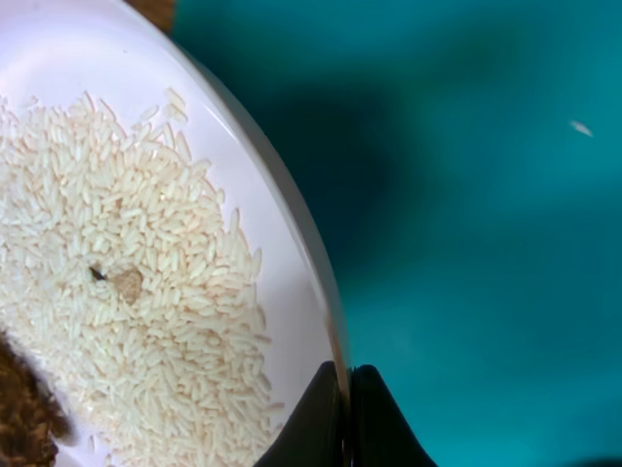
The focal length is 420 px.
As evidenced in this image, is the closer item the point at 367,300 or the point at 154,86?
the point at 154,86

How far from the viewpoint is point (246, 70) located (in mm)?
183

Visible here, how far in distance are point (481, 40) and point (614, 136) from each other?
57 millimetres

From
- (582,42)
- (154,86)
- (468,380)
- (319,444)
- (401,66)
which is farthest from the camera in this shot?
(468,380)

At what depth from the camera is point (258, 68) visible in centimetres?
18.0

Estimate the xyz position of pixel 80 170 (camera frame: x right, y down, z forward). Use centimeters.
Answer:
(-5.7, -1.6, 11.0)

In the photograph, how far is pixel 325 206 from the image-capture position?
18.5cm

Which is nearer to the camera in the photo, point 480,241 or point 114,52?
point 114,52

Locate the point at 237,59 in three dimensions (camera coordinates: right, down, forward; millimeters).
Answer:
(-31, -74, 183)

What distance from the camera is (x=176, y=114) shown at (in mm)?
100

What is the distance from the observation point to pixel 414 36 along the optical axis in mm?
153

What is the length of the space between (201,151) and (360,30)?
95 millimetres

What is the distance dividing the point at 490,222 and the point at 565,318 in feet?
0.160

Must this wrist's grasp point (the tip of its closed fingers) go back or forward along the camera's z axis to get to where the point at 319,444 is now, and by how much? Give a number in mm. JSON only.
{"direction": "back", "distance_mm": 35}

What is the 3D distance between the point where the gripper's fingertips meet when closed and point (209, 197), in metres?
0.054

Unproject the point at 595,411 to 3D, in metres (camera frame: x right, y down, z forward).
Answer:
(0.118, 0.074, 0.163)

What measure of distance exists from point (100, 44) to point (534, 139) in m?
0.138

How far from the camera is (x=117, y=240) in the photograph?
11.0cm

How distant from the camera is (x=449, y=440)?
0.636 feet

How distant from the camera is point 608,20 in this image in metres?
0.128

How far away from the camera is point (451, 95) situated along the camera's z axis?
6.05 inches

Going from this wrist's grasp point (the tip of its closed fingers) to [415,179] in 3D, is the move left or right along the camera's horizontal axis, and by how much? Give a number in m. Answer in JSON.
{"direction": "right", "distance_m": 0.035}

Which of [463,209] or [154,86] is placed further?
[463,209]

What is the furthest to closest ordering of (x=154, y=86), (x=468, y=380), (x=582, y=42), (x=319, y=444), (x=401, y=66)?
(x=468, y=380), (x=401, y=66), (x=582, y=42), (x=154, y=86), (x=319, y=444)

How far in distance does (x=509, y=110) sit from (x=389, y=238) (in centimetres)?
6.8

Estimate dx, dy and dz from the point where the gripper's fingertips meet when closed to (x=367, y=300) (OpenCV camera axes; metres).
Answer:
(0.018, -0.004, 0.095)

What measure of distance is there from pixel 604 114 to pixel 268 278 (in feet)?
0.415
